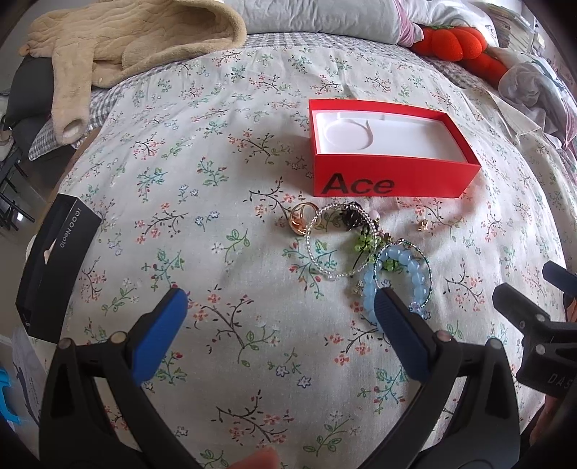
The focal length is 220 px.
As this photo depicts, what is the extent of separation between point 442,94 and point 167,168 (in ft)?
1.759

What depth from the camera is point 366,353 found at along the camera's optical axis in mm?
136

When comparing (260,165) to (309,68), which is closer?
(260,165)

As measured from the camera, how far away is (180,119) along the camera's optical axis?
0.293m

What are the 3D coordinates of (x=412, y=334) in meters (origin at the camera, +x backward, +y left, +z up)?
(-0.067, -0.052, -0.042)

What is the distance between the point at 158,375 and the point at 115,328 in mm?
61

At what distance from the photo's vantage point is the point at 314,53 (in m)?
0.343

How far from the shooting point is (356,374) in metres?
0.127

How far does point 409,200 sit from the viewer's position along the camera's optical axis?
19.9 cm

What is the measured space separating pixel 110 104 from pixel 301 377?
2.318 feet

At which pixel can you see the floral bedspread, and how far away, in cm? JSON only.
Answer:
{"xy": [223, 224], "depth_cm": 19.8}

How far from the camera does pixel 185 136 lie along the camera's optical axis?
0.268 meters

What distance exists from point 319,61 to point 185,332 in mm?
473

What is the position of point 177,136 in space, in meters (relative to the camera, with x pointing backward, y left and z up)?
(-0.269, 0.141, 0.126)

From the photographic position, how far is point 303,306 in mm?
159

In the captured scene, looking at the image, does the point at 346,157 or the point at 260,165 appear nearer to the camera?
the point at 346,157

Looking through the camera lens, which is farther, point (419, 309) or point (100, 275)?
point (100, 275)

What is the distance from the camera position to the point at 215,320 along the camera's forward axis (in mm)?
153
